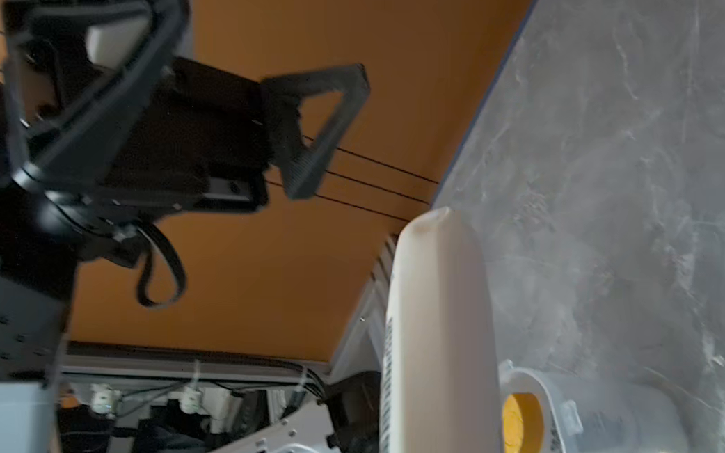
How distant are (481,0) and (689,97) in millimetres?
323

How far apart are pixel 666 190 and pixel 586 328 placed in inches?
5.00

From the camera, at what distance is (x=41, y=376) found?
0.314m

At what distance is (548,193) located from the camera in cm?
45.8

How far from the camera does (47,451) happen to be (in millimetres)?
345

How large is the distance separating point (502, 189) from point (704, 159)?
0.231 metres

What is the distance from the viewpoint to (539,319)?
433 millimetres

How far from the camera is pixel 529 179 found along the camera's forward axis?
48.7 cm

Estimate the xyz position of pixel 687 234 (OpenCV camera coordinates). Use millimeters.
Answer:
(245, 4, 315)

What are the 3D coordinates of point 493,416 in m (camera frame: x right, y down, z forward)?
(0.025, 0.033, 0.083)

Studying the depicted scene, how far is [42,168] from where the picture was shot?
0.617 feet

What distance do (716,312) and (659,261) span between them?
57 millimetres

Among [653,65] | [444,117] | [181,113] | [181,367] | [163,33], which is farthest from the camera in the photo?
[181,367]

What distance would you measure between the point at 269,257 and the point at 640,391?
1.783ft

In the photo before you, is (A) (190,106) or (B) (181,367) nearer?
(A) (190,106)

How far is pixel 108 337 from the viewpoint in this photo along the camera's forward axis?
73.3 centimetres

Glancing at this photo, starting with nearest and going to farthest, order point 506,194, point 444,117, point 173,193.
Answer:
point 173,193
point 506,194
point 444,117

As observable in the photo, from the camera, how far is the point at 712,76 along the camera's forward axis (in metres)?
0.323

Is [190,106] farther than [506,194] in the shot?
No

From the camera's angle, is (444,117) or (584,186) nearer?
(584,186)

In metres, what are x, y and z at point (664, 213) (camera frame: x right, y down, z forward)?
(0.240, -0.011, 0.336)

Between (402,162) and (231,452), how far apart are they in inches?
16.18

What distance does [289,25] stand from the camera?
0.567 metres
